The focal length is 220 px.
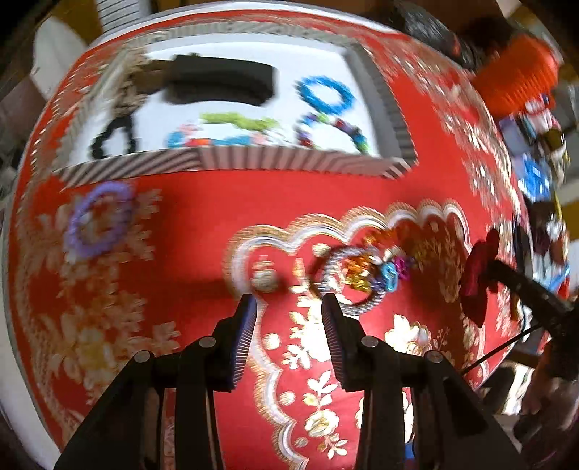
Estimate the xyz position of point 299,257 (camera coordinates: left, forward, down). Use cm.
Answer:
(-0.7, 16.5, 1.1)

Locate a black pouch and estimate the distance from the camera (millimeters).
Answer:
(221,85), 162 millimeters

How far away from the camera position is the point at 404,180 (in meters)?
0.203

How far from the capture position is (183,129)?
0.162 meters

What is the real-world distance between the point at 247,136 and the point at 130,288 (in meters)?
0.155

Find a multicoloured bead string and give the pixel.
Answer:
(337, 132)

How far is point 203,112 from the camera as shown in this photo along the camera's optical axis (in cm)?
17.1

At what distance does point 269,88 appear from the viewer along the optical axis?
17.4cm

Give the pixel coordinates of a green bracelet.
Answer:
(239, 121)

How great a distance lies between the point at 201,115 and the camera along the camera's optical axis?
0.551 ft

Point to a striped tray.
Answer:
(232, 165)

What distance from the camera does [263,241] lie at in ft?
0.531

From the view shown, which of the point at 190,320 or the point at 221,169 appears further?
the point at 221,169

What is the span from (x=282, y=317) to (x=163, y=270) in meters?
0.094

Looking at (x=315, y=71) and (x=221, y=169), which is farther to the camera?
(x=315, y=71)

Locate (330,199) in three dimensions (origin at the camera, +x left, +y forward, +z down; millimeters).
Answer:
(-33, 180, -36)

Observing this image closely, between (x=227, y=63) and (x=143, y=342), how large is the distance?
9.92 inches

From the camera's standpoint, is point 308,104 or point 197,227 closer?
point 197,227

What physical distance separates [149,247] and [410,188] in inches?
9.67

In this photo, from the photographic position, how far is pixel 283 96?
0.192 metres

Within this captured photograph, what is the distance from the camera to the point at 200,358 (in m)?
0.068

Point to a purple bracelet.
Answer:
(100, 221)

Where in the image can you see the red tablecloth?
[203,224]
